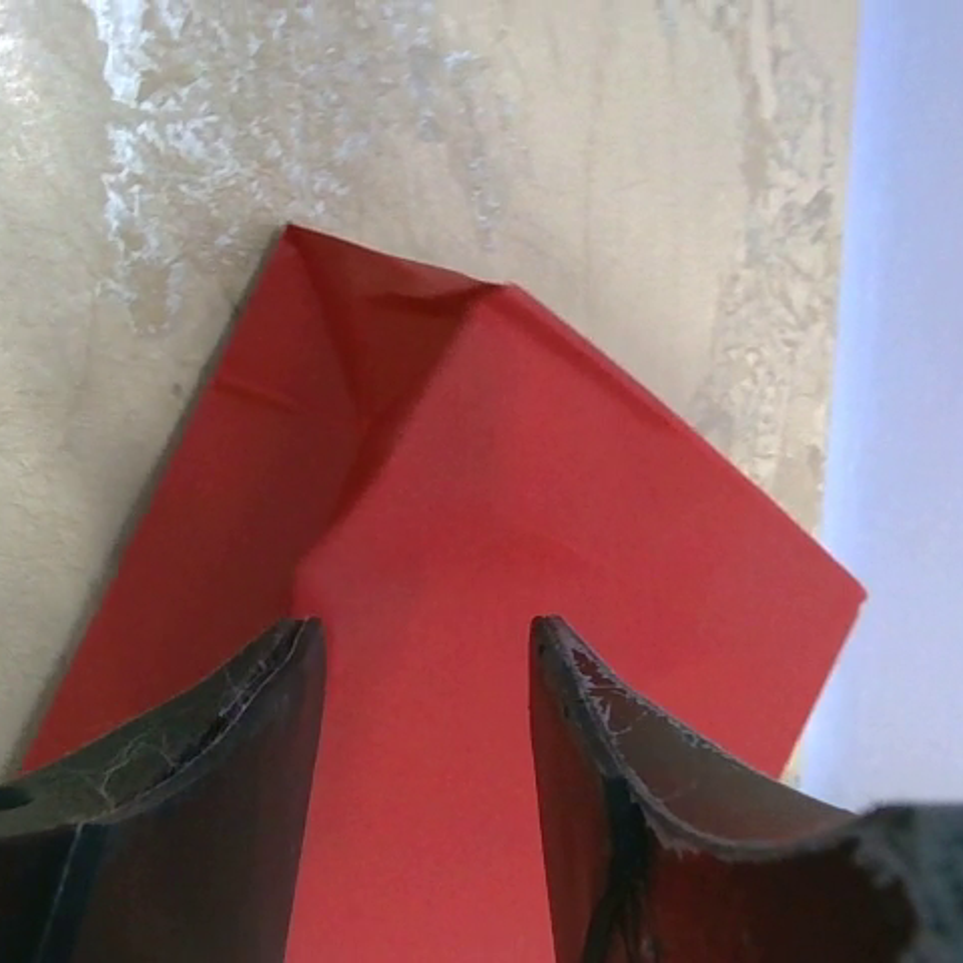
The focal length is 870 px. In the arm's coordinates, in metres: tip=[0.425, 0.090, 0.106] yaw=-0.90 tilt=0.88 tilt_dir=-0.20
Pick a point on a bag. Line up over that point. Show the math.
Bag: pixel (510, 504)
Going straight down, the gripper lands at: (237, 529)
Error right in the image ≈ 0.048 m
Error up in the image ≈ 0.004 m
Image right, in the arm's axes = (cos(yaw), sin(yaw)) = (cos(-0.90), sin(-0.90)) = (0.622, -0.783)
Image up, in the arm's axes = (-sin(yaw), cos(yaw)) = (0.783, 0.622)
Move = error right × image right + error up × image up = 0.048 × (0.622, -0.783) + 0.004 × (0.783, 0.622) = (0.033, -0.035) m
Goal = tip + move = (0.425, 0.090) + (0.033, -0.035) = (0.458, 0.055) m
Distance to move = √(0.033² + (-0.035)²) = 0.048 m
Lined up to begin with (within 0.02 m)? 0.048 ≥ 0.02, so no
